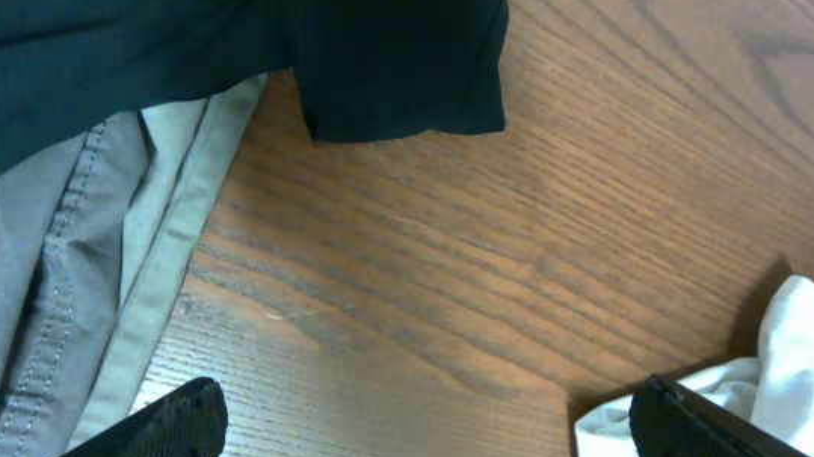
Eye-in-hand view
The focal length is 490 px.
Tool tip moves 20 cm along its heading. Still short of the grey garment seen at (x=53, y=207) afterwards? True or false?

False.

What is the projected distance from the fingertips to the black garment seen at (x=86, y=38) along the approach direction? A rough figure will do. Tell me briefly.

About 10 cm along the axis.

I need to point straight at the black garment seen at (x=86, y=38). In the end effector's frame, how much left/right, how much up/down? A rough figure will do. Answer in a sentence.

Move the gripper 11 cm left and 6 cm up.

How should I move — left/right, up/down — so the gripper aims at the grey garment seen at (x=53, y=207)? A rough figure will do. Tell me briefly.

Roughly 13 cm left and 1 cm up.

